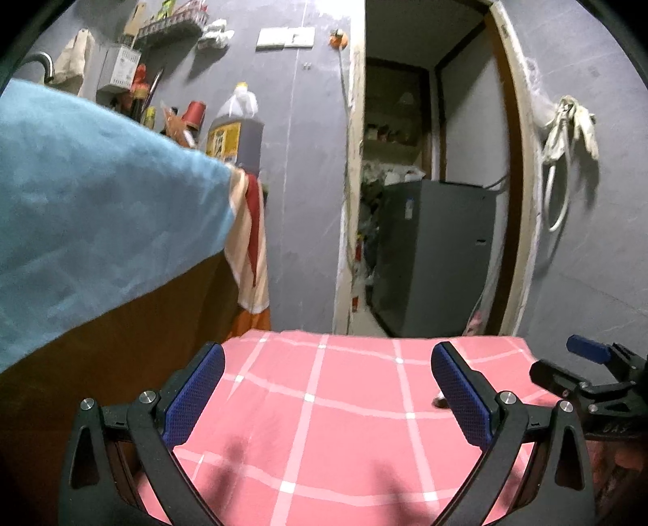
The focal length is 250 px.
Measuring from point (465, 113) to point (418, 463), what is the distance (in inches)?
74.03

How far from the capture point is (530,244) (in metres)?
0.71

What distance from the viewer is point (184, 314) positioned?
0.739ft

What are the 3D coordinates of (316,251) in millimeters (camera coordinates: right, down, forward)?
(-25, -58, 679)

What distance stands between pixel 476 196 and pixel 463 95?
893mm

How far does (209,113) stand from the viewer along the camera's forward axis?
551 mm

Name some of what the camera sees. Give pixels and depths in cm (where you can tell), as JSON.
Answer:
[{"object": "grey appliance", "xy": [433, 258], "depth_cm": 107.6}, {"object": "blue towel", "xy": [80, 211]}, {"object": "striped cloth", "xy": [248, 242], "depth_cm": 42.1}]

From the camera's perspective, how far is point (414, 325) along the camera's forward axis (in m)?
1.16

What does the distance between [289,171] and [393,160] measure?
153.3 cm

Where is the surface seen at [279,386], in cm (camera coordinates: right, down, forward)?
(-4.6, 11.4, 22.7)

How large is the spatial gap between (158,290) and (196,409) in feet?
0.42

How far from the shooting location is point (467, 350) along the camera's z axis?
33.2 centimetres

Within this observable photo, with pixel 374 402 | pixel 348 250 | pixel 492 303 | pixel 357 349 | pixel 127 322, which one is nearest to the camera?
pixel 127 322

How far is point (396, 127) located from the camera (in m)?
1.75

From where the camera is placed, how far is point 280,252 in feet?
2.20

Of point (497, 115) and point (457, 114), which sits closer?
point (497, 115)

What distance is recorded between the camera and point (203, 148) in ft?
1.68

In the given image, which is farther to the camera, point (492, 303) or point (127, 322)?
point (492, 303)
